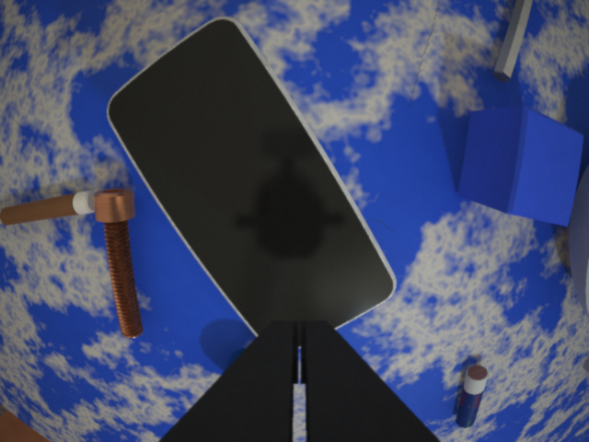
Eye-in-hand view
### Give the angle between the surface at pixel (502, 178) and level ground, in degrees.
90

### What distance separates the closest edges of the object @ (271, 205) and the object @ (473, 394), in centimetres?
8.5

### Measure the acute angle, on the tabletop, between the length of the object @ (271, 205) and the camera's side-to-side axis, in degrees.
58

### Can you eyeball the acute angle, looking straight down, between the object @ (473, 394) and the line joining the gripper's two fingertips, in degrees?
81

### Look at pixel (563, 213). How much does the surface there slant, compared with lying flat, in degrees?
0

